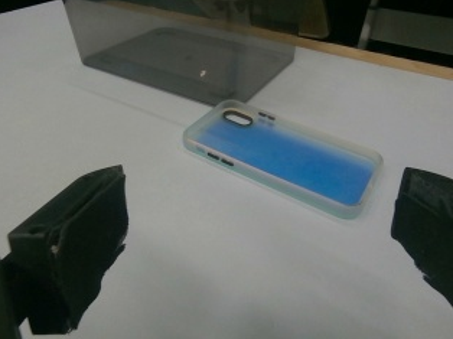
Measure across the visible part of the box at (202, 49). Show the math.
Actual span ≈ 25.0 cm
Endpoints: (78, 49), (293, 49)
Apparent span = 293 - 78 = 215 px
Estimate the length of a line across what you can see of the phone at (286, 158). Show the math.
Actual span ≈ 15.3 cm
Endpoints: (193, 124), (369, 188)
Apparent span = √((369 - 193)² + (188 - 124)²) = 187 px
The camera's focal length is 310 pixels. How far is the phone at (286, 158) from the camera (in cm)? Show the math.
Distance from the camera = focal length × actual span / apparent span = 310 × 15.3 / 187 = 25.4 cm
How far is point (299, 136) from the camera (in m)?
0.270
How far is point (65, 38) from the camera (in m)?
0.448
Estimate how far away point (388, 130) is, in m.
0.280
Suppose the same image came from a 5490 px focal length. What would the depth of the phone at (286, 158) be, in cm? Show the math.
Distance from the camera = focal length × actual span / apparent span = 5490 × 15.3 / 187 = 449.2 cm
